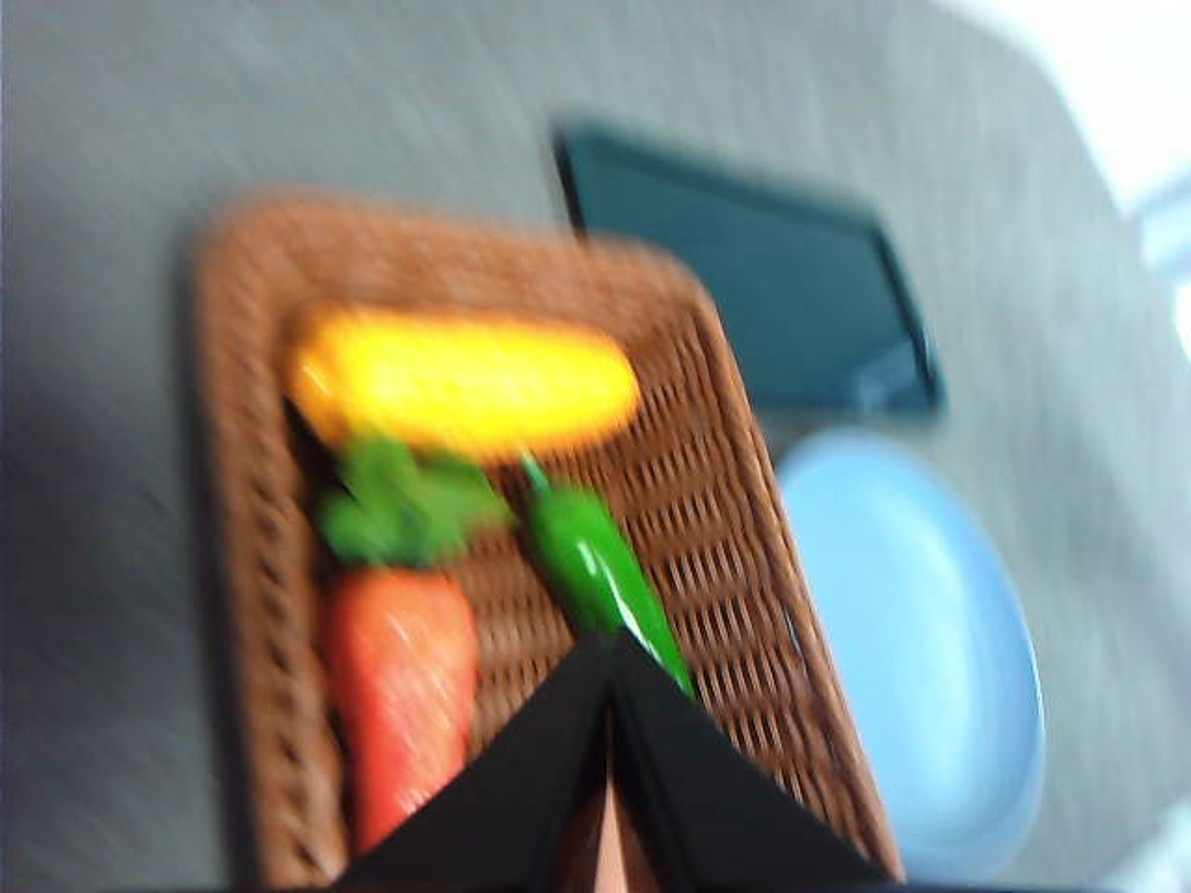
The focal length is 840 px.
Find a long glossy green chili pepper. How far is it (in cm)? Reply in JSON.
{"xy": [585, 553], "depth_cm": 28.9}
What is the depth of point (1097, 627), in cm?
56.1
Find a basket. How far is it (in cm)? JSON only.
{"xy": [683, 479], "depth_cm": 33.8}
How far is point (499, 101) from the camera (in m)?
0.42
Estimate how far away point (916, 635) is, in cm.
44.6
